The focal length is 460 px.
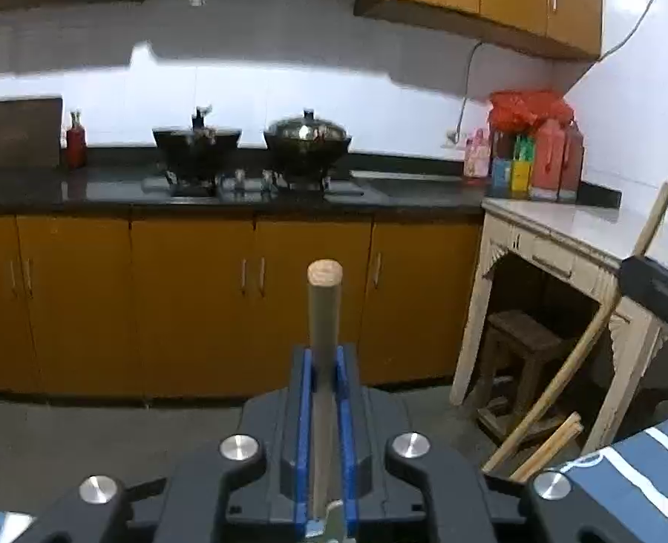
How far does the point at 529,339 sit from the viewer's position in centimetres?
133.0

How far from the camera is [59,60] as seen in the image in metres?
1.487

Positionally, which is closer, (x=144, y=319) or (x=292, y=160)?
(x=144, y=319)

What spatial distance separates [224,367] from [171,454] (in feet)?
1.188

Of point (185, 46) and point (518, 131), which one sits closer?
point (185, 46)

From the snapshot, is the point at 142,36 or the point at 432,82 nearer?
the point at 142,36

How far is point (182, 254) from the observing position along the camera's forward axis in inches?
53.02

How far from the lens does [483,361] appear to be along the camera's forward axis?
154.5 cm

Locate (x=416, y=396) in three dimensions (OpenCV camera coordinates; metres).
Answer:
(0.331, 0.501, 1.761)

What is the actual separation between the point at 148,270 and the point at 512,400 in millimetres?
1368

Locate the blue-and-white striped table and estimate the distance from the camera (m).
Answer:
(660,498), 0.468 m

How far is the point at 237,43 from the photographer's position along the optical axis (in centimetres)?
167.5

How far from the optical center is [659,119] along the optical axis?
1486 millimetres

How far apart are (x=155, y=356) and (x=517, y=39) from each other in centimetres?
201.4

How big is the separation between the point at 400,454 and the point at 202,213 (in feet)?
4.348

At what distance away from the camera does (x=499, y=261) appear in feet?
4.847

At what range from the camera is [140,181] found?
1.447 meters

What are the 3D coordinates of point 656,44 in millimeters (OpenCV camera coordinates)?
(1396, -942, 1409)
